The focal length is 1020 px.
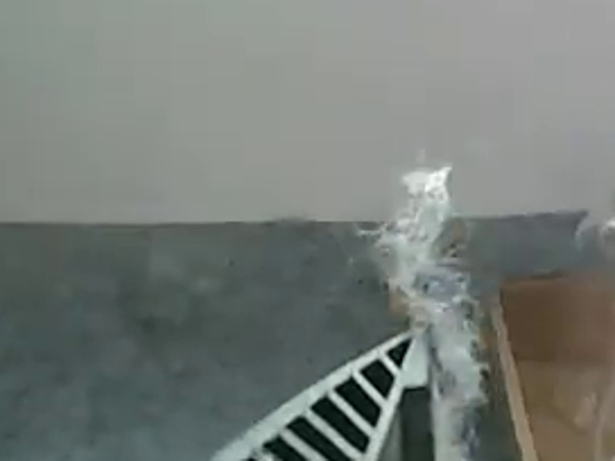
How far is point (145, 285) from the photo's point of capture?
50.1cm

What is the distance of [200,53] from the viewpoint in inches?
19.67

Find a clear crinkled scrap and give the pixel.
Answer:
[435,340]

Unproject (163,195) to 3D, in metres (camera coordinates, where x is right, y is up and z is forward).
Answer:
(-0.073, 0.018, 0.543)

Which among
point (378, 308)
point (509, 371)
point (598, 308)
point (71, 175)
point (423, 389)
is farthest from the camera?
point (71, 175)

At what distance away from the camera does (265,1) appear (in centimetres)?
48.3

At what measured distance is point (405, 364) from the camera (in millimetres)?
129

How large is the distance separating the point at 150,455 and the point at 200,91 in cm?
18.5

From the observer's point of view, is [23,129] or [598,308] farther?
[23,129]

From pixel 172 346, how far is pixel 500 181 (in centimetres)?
18.9

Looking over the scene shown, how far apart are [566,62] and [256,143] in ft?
0.529

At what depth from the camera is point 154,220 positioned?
550 mm

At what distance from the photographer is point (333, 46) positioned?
1.622 feet

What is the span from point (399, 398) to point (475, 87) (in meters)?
0.399

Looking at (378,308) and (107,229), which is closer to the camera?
(378,308)

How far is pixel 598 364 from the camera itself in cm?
43.3

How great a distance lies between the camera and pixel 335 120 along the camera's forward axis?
516 mm

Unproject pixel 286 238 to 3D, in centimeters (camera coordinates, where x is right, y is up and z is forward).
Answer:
(-1.1, -0.4, 53.3)
